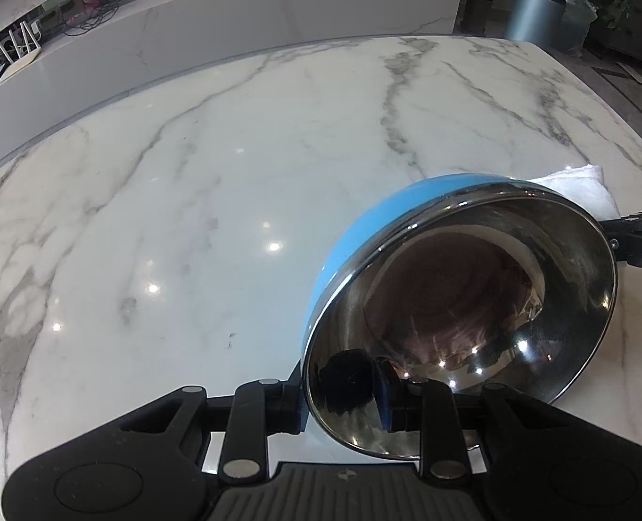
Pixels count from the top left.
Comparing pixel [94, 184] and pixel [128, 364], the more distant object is pixel [94, 184].
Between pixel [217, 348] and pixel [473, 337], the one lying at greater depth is pixel [217, 348].
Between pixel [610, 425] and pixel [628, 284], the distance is 12 centimeters.
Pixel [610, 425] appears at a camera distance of 15 centimeters.
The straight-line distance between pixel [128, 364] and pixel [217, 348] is 6 centimeters.
